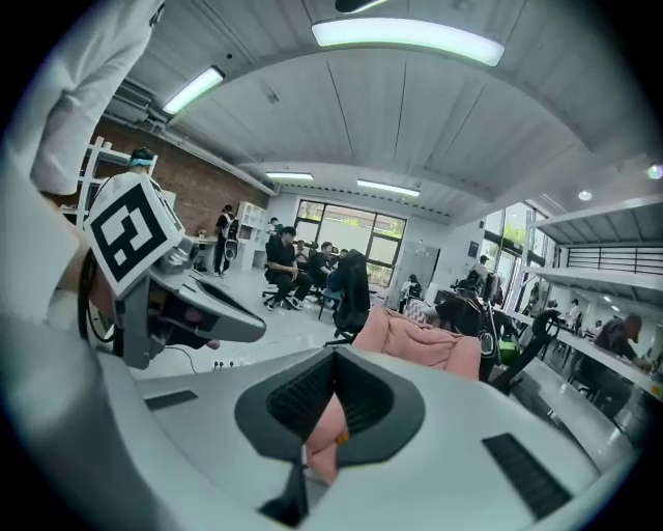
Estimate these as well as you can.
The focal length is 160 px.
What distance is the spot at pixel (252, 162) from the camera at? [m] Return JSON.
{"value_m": 3.009}

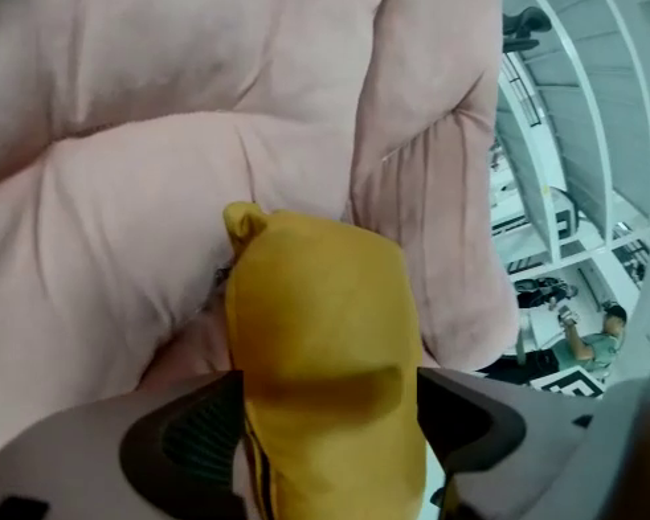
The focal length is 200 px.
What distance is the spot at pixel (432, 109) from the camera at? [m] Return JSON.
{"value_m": 0.177}

